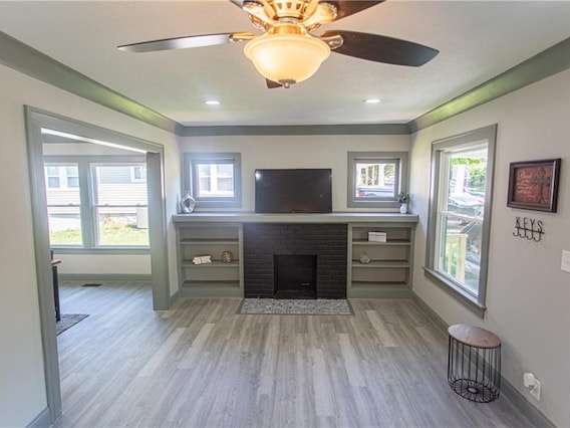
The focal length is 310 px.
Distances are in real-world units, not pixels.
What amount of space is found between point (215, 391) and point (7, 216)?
197 centimetres

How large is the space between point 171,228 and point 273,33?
149 inches

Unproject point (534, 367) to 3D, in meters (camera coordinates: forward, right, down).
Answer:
(2.18, 1.77, 1.09)

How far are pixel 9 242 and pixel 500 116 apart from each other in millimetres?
3662

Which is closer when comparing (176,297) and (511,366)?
(511,366)

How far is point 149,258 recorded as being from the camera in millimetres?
5509

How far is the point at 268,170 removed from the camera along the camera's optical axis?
4784 mm

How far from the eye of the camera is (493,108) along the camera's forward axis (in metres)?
2.65

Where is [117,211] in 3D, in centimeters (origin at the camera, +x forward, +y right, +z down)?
(550, -295, -4)

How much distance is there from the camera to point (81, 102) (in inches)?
100

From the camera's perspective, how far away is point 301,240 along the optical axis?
4541mm

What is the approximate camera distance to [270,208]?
187 inches

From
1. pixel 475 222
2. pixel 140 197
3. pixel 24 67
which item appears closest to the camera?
pixel 24 67

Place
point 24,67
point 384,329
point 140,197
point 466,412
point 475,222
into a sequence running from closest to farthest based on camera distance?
point 24,67
point 466,412
point 475,222
point 384,329
point 140,197

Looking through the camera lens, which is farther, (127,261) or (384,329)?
(127,261)

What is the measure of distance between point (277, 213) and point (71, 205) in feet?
12.2

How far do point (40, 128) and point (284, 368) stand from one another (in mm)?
2745

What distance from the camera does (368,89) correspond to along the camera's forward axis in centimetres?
286

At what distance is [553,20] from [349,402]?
2.79m

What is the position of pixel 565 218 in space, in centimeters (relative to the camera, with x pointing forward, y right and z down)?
(193, 177, 3)

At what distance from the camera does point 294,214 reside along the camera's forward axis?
14.9 feet

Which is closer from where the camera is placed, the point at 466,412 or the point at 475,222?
the point at 466,412

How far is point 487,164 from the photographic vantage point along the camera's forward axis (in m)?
2.73
